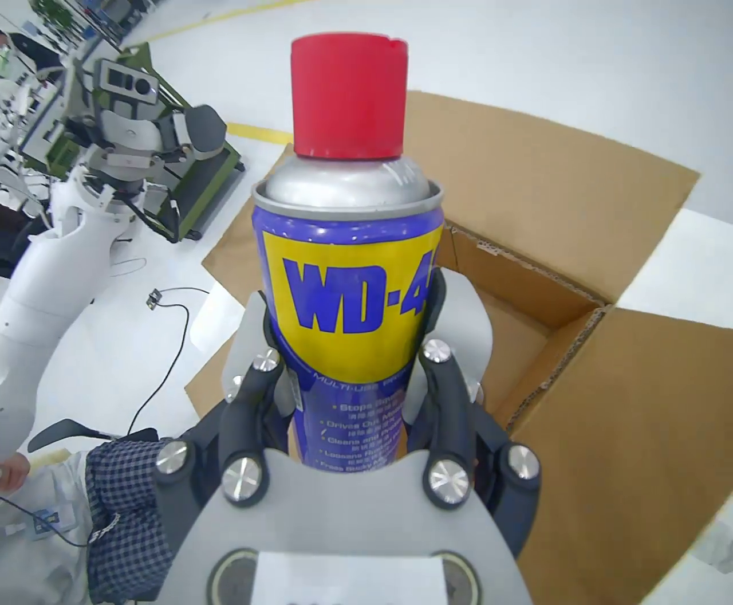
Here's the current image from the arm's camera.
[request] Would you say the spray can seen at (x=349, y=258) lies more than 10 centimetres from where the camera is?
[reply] No
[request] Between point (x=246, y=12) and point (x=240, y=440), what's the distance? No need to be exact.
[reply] About 369 centimetres
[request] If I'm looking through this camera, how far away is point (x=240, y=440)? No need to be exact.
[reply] About 7 centimetres
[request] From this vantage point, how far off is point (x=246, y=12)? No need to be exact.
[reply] About 236 centimetres
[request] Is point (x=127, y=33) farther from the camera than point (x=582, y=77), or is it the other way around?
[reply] Point (x=127, y=33)
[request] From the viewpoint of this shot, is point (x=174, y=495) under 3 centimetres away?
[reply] No
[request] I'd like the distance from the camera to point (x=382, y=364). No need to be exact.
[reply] About 10 centimetres
